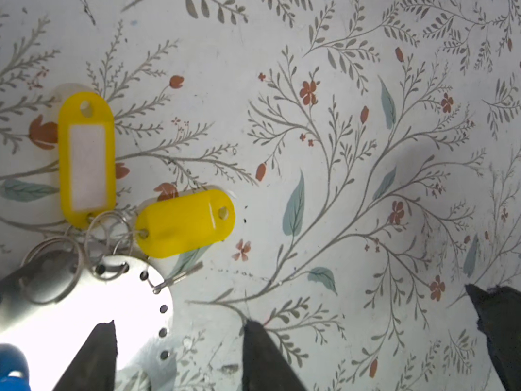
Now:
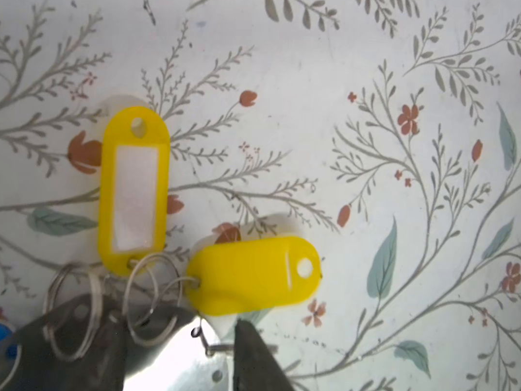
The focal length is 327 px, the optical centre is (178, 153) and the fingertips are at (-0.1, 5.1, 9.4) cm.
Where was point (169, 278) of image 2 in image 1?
[120, 230]
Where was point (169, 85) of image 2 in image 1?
[110, 74]
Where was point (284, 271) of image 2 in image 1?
[209, 217]
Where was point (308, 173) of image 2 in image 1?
[229, 139]
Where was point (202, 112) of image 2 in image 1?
[139, 94]
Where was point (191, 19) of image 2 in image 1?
[124, 19]
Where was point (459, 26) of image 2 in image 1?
[344, 16]
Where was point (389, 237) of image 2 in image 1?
[298, 187]
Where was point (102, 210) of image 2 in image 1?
[62, 178]
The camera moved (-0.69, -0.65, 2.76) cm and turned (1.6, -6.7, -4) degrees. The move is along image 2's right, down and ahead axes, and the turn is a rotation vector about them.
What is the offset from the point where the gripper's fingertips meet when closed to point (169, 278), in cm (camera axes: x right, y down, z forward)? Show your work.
In image 1: (120, 230)
Lens distortion: small
With the camera's turn undone = (120, 230) rotated by (-1.6, 6.7, 4) degrees = (153, 236)
Disparity in y = 236 - 278 = -42 px
Pixels from centre = 236 - 153 = 83 px
Depth = (focal length · move down - pixels from centre · move ahead) / disparity = (327 · (-0.65) - 83 · 2.76) / (-42) = (-212.55 - 229.08) / (-42) = -441.63 / (-42) = 10.5 cm
Right of the camera ≈ -0.3 cm
Down from the camera ≈ 3.8 cm
Offset = (right, down, depth) - fingertips = (-0.3, 3.8, 10.5) - (-0.1, 5.1, 9.4) = (-0.2, -1.3, 1.1) cm
Between the fingers? no
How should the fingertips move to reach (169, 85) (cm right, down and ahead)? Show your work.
In image 1: (110, 74)
Lens distortion: small
With the camera's turn undone = (110, 74) rotated by (-1.6, 6.7, 4) degrees = (155, 82)
Disparity in x = 155 - 169 = -14 px
Pixels from centre = 155 - 178 = -23 px
Depth = (focal length · move right - pixels from centre · move ahead) / disparity = (327 · (-0.69) - (-23) · 2.76) / (-14) = (-225.63 - (-63.48)) / (-14) = -162.15 / (-14) = 11.6 cm
Right of the camera = (x - centre x) · depth / focal length = (169 - 178) · 11.6 / 327 = -0.3 cm
Down from the camera = (y - centre y) · depth / focal length = (85 - 153) · 11.6 / 327 = -2.4 cm
Offset = (right, down, depth) - fingertips = (-0.3, -2.4, 11.6) - (-0.1, 5.1, 9.4) = (-0.2, -7.5, 2.2) cm
Between the fingers? no
